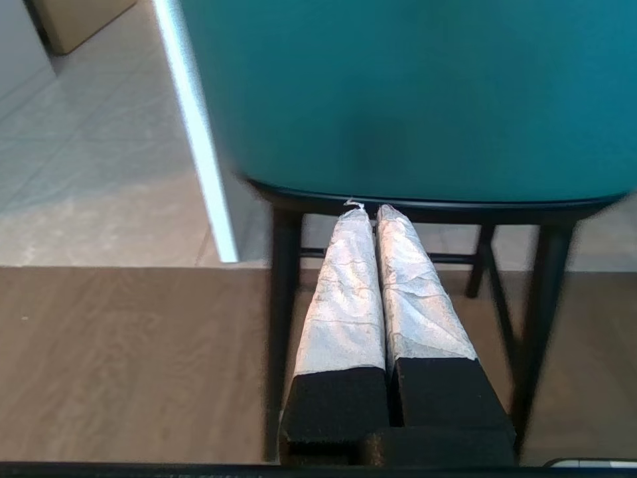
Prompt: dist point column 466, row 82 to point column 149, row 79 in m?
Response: 1.914 meters

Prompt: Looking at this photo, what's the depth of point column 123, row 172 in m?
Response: 1.344 meters

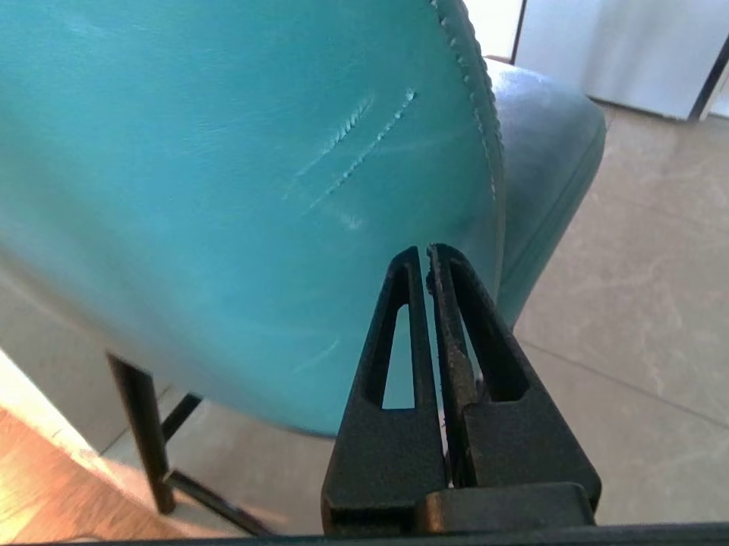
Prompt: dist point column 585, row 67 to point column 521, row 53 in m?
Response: 0.227 meters

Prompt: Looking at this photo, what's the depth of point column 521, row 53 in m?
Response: 1.696 meters

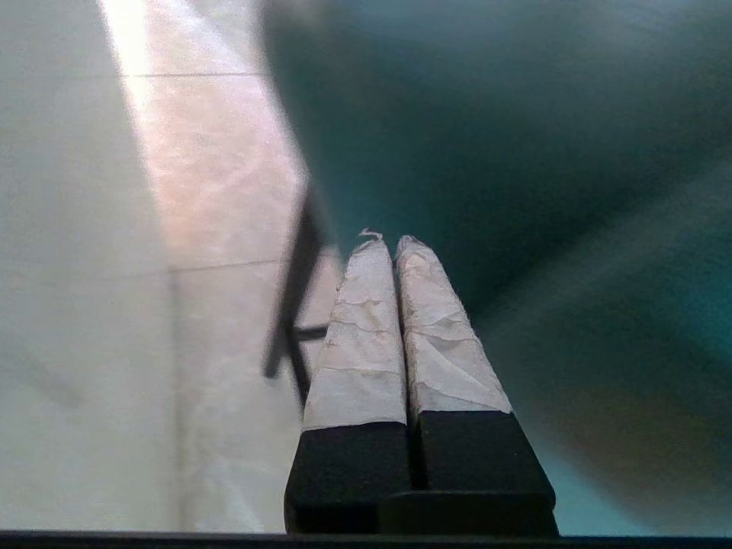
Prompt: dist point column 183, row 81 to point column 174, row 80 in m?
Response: 0.022 meters

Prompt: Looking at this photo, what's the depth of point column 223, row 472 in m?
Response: 0.672 meters

